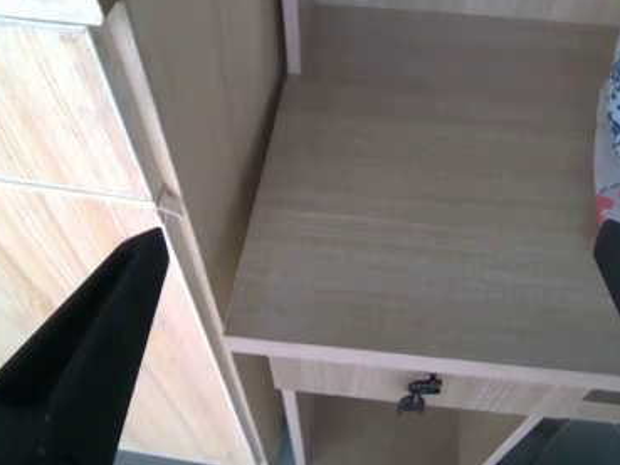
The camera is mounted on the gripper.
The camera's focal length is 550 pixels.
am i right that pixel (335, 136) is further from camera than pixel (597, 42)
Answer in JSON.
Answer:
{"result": false}
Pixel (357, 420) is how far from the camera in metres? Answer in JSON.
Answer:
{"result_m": 0.970}
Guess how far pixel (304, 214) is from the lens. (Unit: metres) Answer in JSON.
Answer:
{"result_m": 0.505}
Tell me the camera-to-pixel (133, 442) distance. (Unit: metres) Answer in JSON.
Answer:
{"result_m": 0.948}
